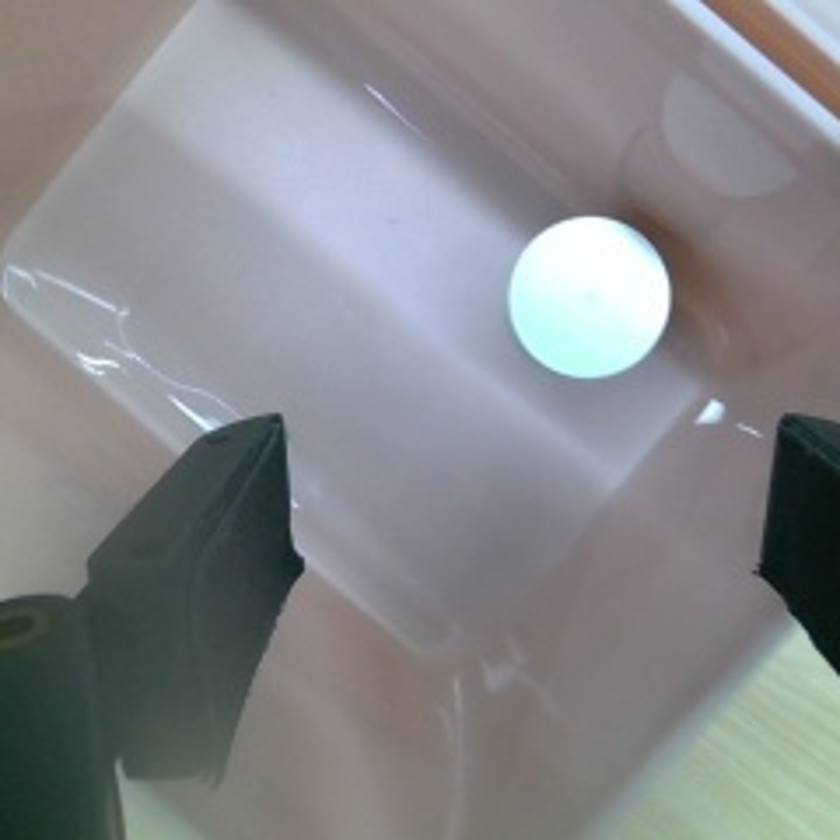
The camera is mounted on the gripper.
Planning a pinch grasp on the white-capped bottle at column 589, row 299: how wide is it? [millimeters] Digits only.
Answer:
40
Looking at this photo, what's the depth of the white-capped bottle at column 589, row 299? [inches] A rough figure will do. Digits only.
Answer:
7
